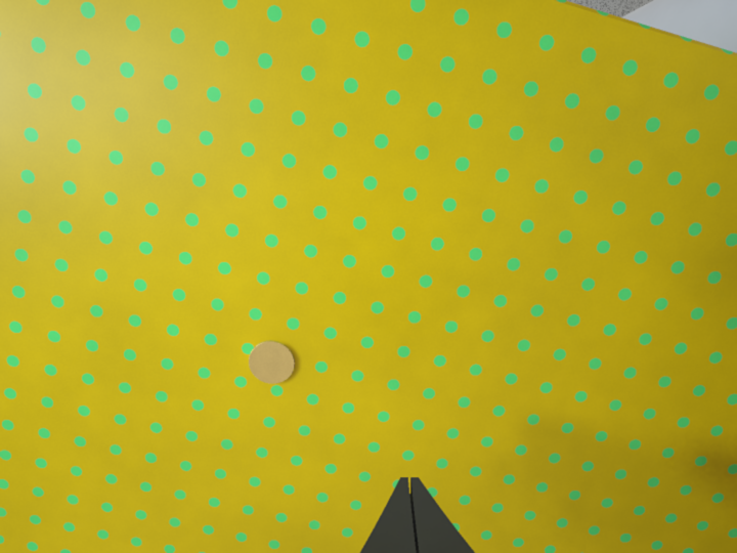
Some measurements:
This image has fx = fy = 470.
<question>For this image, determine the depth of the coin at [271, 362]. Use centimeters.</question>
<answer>About 23.8 centimeters.</answer>
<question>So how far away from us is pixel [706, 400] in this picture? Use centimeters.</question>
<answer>It's about 24.5 centimeters away.</answer>
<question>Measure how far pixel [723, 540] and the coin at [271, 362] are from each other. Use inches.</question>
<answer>They're about 10.7 inches apart.</answer>
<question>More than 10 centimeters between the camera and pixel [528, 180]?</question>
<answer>Yes.</answer>
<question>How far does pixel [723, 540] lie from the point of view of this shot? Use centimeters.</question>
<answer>Pixel [723, 540] sits about 26.7 centimeters away.</answer>
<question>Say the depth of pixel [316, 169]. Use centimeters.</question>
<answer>21.6 centimeters.</answer>
